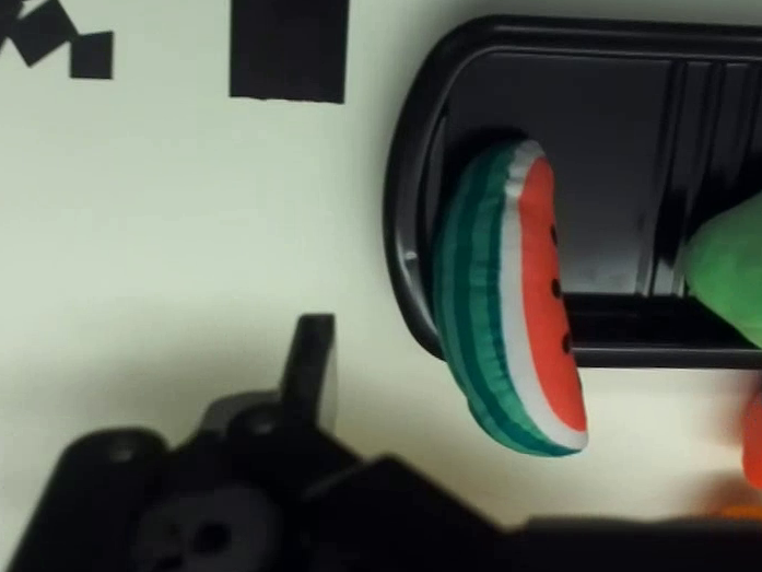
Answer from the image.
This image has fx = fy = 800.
- the watermelon plush seen at x=499, y=299 major axis length: 12 cm
- width (the watermelon plush seen at x=499, y=299): 5 cm
